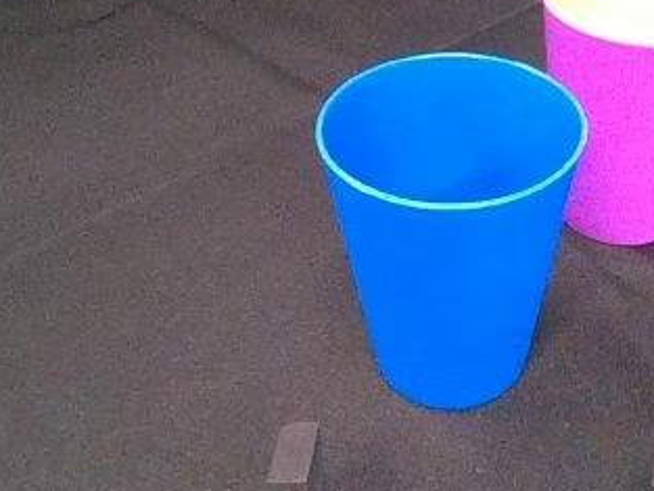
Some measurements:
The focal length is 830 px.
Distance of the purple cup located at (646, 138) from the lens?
roughly 23.1 cm
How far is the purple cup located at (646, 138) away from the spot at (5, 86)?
roughly 28.3 cm
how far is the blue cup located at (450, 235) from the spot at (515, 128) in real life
roughly 5.7 cm
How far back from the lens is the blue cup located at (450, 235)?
roughly 17.2 cm
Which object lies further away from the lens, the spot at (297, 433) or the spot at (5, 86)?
the spot at (5, 86)
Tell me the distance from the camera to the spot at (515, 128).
roughly 21.5 cm
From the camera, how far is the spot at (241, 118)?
roughly 34.8 cm
